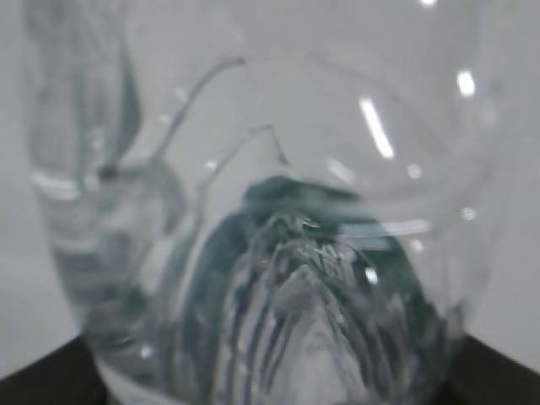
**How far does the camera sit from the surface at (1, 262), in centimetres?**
21.3cm

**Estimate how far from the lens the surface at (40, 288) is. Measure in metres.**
0.234m

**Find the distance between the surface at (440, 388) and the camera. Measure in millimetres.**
63mm

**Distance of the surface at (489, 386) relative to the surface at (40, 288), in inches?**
9.4in

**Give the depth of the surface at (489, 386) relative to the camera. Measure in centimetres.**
6.1cm

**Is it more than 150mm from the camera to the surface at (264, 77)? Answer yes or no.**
yes

